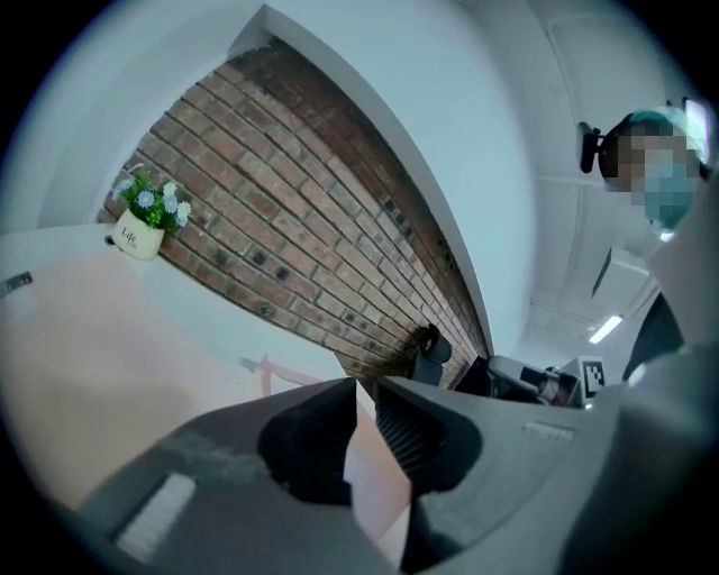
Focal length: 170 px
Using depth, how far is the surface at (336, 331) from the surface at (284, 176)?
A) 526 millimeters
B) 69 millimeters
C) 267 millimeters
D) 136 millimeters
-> A
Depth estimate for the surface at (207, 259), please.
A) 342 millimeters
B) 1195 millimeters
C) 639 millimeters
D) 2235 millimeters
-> A
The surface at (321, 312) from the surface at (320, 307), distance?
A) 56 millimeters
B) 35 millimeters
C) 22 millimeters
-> C
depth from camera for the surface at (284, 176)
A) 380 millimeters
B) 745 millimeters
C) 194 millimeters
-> A
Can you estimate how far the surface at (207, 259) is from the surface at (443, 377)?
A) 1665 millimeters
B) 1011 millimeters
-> A
